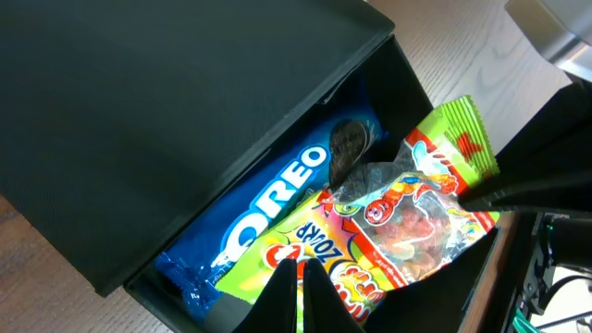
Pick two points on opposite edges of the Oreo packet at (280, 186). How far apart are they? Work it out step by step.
True span ≈ 16.9 cm
Edge pixels: (179, 288), (367, 100)
Apparent span = √((367 − 179)² + (288 − 100)²) = 266 px
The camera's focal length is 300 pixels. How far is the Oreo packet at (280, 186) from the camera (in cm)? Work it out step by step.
Distance from the camera = focal length × true span ÷ apparent span = 300 × 16.9 ÷ 266 = 19.1 cm
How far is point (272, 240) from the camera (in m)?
0.178
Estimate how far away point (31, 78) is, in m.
0.124
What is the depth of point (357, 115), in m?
0.212
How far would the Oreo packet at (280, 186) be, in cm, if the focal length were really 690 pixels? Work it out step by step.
Distance from the camera = focal length × true span ÷ apparent span = 690 × 16.9 ÷ 266 = 43.8 cm
